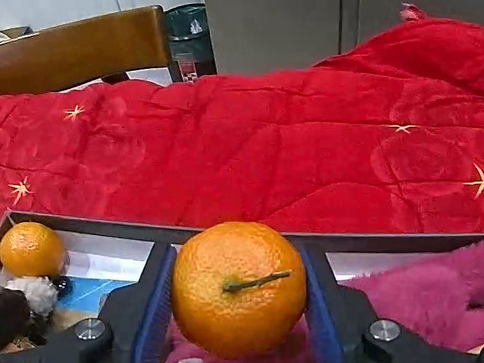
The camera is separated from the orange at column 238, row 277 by four inches.
